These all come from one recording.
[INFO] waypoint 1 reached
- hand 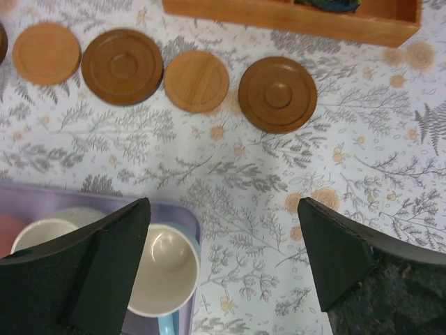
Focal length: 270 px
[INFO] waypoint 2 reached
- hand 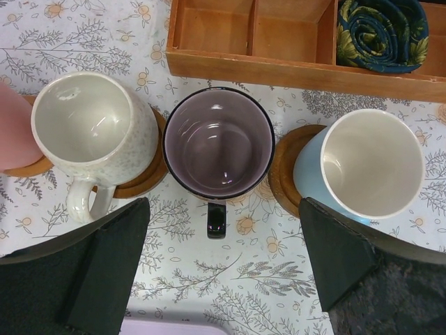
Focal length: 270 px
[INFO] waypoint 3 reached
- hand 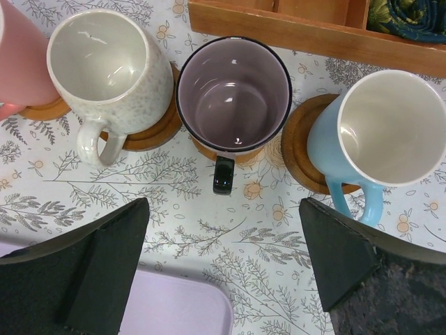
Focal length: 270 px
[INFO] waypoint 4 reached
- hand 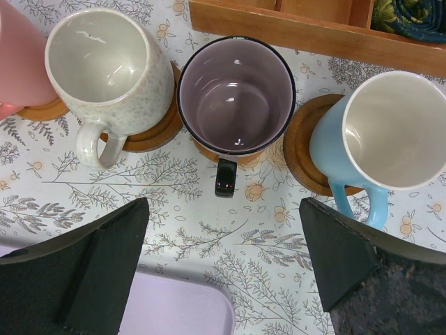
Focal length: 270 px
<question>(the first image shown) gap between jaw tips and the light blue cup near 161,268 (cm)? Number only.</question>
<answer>23</answer>
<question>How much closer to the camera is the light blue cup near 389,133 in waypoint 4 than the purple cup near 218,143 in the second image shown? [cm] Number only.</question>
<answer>5</answer>
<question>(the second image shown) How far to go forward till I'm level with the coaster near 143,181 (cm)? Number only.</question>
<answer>9</answer>
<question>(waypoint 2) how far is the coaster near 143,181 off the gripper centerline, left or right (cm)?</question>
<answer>left: 9</answer>
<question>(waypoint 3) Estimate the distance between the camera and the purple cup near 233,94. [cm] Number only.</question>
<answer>29</answer>
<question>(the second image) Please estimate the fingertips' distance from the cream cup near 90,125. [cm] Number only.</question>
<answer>19</answer>
